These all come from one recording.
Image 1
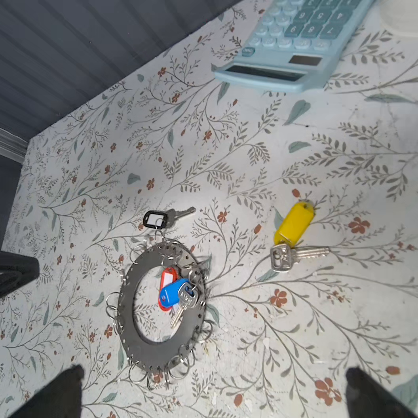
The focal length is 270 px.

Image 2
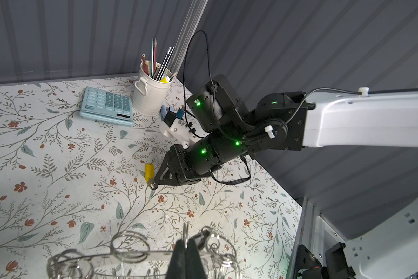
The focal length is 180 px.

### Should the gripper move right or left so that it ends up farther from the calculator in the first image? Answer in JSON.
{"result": "left"}

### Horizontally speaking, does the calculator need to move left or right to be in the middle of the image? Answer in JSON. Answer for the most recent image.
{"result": "right"}

